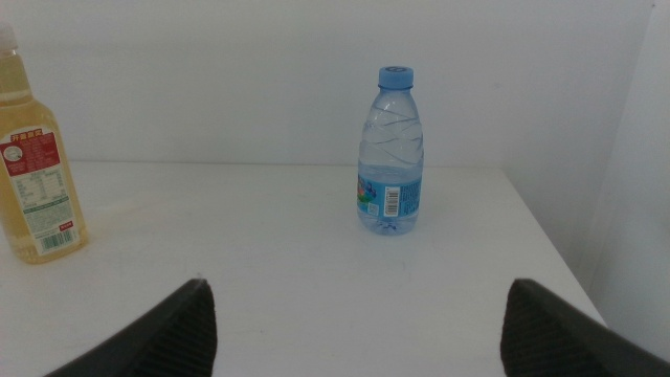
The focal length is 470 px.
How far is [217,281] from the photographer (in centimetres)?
41.7

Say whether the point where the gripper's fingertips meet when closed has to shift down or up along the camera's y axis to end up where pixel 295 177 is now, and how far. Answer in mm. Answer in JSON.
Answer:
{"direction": "up", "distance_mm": 50}

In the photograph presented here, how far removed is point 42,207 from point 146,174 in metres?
0.202

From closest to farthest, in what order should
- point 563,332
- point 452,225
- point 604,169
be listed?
point 563,332
point 452,225
point 604,169

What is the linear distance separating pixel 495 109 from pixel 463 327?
33.5 cm

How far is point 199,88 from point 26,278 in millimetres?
294

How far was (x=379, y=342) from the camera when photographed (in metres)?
0.351

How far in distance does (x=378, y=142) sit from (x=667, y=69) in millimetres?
340

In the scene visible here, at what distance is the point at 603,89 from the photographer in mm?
590

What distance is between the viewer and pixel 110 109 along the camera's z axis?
61.9cm

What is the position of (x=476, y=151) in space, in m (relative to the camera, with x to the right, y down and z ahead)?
(0.199, -0.053, 0.633)

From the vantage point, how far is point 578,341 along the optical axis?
86mm

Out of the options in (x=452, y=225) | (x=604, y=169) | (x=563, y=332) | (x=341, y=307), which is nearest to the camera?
(x=563, y=332)

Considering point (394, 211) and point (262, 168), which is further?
point (262, 168)

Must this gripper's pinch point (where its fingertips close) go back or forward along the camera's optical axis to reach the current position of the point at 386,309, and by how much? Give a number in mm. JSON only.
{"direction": "forward", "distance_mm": 266}

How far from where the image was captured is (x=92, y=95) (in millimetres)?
611

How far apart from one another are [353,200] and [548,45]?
29.7 centimetres

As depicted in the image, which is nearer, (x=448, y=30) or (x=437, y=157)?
(x=448, y=30)

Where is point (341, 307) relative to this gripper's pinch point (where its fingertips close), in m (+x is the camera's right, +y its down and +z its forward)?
(0.004, 0.063, 0.268)

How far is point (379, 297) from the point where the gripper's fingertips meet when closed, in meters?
0.288

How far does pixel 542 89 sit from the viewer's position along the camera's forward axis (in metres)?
0.592

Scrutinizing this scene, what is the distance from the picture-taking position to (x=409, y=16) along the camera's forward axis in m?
0.554

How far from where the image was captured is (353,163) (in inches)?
25.44

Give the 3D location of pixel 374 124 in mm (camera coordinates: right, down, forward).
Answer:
(43, -63, 443)

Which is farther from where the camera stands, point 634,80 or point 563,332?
point 634,80

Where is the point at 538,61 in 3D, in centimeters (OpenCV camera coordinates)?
(25.5, -15.7, 57.6)

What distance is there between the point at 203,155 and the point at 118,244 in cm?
20.7
